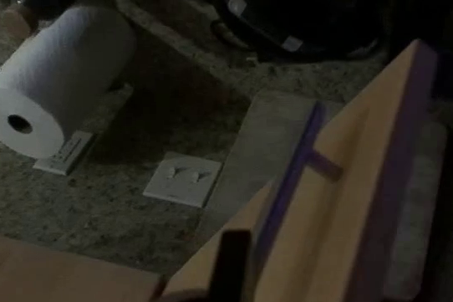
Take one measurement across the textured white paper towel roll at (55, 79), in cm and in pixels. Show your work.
Physical size ≈ 31.9 cm
Edge pixels: (1, 141), (116, 11)
Size in the image = √((116 - 1)² + (141 - 11)²) = 174 px
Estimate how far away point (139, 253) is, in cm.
103.1
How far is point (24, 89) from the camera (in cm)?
98.4
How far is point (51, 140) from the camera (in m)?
1.039
